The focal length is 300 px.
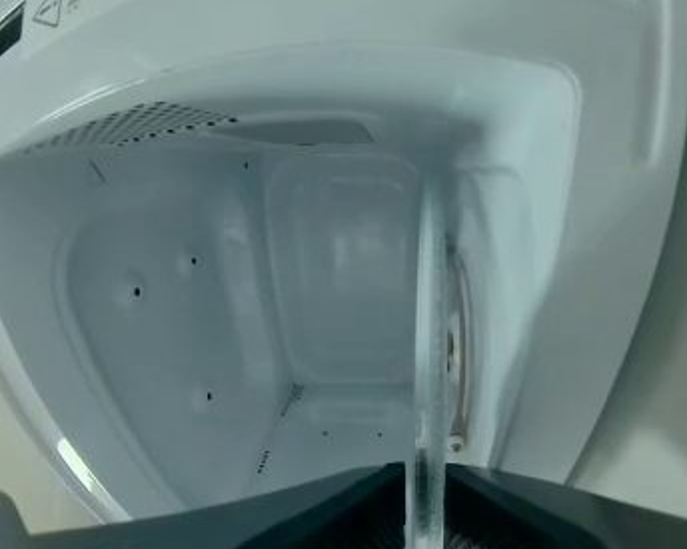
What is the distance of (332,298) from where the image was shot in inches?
13.30

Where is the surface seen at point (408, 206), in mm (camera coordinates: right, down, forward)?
(63, -69, 296)

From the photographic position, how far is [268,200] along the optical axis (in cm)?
31.6

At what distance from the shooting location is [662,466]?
43 millimetres

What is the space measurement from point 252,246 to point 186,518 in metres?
0.266

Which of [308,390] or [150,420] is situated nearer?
[150,420]

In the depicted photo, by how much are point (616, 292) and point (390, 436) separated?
1.010 ft

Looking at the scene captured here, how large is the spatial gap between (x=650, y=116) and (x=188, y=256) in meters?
0.267

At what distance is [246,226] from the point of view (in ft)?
0.986

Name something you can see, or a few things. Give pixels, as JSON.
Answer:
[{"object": "clear glass turntable plate", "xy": [426, 384]}]

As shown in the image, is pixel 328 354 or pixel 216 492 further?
pixel 328 354

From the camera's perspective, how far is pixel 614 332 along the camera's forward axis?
0.050m

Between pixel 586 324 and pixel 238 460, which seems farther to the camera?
pixel 238 460

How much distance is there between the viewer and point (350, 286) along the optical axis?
0.330m

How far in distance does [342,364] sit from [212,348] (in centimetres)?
16.0

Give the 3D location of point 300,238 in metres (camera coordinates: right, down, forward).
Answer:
(-0.045, -0.038, 0.324)

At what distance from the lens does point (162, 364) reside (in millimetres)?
196

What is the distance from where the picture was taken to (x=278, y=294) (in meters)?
0.341
